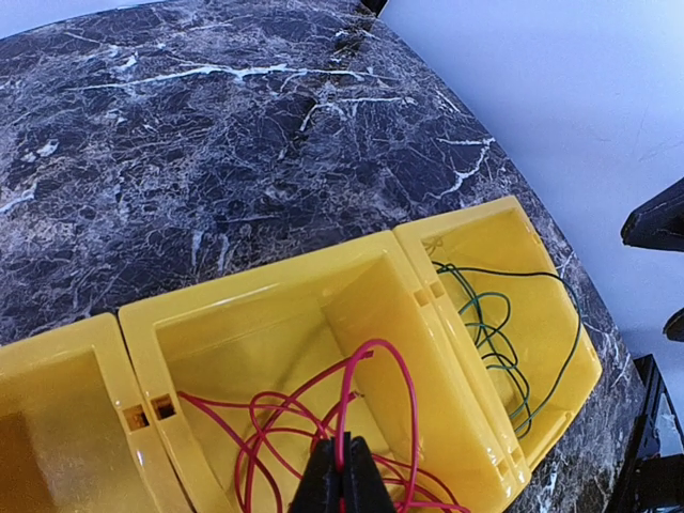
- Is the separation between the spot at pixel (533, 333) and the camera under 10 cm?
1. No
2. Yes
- 1. No
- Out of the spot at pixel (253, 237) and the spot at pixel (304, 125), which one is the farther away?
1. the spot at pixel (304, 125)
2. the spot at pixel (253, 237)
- 1. the spot at pixel (304, 125)
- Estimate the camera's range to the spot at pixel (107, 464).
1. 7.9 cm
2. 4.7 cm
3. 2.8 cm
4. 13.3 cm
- 4. 13.3 cm
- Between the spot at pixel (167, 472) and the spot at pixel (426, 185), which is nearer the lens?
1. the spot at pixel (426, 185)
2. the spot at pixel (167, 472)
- 2. the spot at pixel (167, 472)
